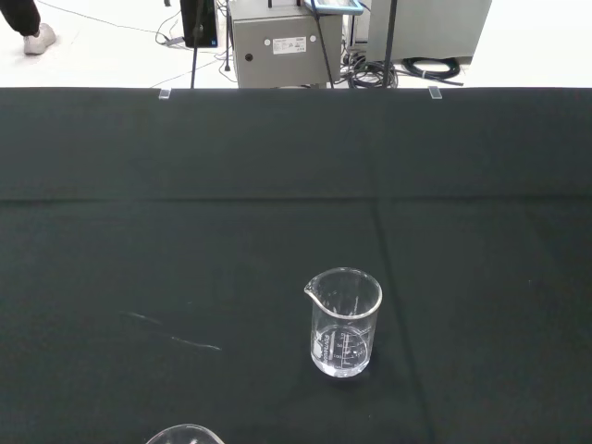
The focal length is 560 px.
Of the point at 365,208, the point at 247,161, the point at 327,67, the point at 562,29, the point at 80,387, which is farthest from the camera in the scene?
the point at 327,67

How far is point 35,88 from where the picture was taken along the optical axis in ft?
3.398

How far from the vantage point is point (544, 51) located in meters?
1.383

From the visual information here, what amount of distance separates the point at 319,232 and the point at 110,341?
294 millimetres

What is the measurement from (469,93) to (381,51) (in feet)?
5.422

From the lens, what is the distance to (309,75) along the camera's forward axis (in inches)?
93.51

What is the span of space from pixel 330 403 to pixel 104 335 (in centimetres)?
25.6

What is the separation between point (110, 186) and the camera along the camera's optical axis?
2.688 feet

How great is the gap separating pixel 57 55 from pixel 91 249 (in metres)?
2.483

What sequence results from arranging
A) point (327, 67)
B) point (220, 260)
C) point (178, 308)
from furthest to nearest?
point (327, 67) > point (220, 260) > point (178, 308)

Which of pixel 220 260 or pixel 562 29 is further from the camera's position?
pixel 562 29

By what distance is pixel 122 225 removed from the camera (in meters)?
0.755

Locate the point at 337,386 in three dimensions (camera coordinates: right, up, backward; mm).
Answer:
(39, -166, -575)

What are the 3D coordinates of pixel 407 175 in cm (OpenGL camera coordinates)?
(16.6, 7.3, -85.8)

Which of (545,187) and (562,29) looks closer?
(545,187)

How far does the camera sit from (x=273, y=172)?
0.856m

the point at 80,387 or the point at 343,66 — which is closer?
the point at 80,387

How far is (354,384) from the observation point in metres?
0.578

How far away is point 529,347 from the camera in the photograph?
619mm

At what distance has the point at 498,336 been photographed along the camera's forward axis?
63.0 cm

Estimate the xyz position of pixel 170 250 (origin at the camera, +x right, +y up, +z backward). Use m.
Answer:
(-0.163, -0.035, -0.722)

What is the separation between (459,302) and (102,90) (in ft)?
2.434

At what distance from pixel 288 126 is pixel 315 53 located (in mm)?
1465
